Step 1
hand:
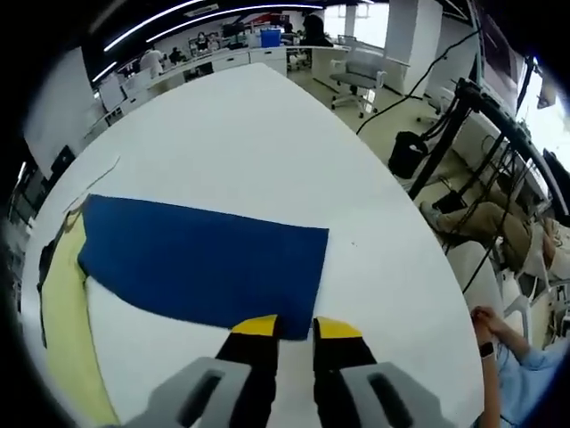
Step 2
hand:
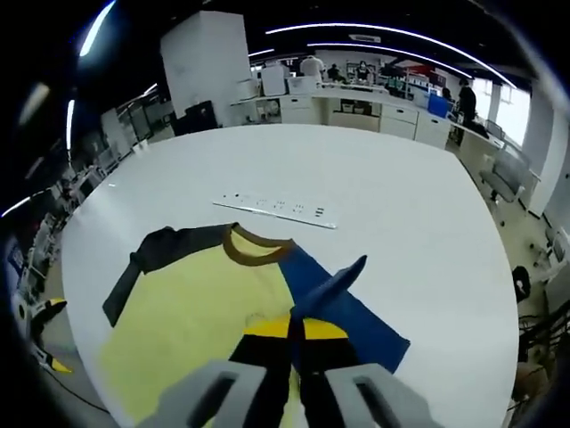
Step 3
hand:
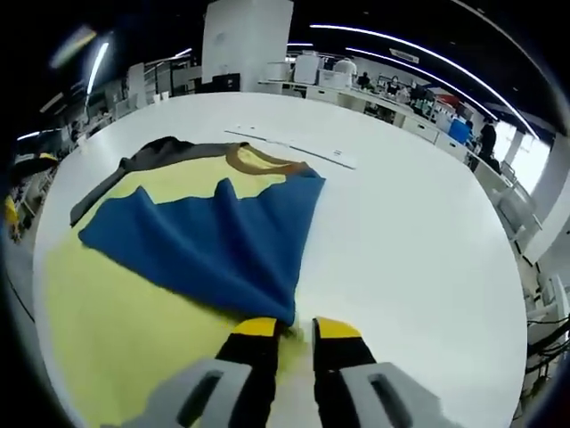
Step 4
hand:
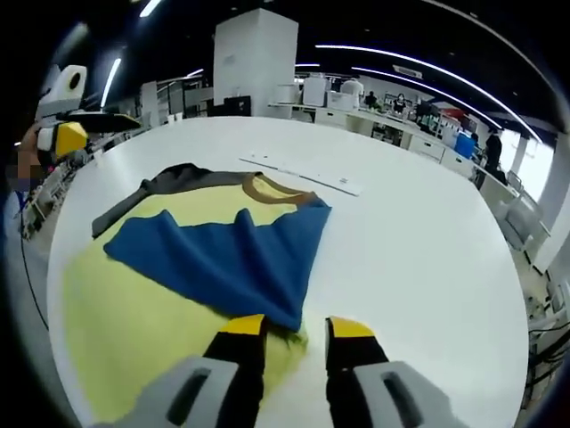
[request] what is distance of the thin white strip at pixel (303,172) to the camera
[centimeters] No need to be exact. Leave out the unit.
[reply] 37
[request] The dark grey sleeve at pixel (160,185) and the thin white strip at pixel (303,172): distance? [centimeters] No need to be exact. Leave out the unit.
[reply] 30
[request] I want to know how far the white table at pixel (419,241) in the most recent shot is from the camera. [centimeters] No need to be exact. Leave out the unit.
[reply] 24
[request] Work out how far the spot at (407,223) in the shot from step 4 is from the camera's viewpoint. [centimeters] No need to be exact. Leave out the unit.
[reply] 27
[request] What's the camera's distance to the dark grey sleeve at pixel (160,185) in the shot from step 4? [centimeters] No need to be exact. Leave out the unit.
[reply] 30
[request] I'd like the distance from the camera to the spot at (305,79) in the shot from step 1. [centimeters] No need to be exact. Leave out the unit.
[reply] 251
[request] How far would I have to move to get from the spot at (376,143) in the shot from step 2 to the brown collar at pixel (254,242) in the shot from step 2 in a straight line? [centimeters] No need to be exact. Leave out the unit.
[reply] 58
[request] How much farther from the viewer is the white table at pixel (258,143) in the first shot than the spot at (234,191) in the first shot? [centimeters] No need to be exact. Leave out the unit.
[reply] 4
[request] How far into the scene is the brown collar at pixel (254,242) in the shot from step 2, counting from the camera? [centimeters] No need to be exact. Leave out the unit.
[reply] 32
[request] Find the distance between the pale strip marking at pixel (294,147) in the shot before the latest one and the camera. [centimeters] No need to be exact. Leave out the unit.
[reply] 31
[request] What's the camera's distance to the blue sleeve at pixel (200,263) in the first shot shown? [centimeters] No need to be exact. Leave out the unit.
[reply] 15
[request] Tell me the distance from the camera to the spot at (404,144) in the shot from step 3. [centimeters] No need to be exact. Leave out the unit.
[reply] 46
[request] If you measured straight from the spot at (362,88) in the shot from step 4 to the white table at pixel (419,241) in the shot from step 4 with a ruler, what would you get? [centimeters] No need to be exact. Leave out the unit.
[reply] 446
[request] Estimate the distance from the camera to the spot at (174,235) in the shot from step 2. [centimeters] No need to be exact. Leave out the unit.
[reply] 34
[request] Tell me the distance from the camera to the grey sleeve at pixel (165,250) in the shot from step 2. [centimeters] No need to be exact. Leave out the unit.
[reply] 32
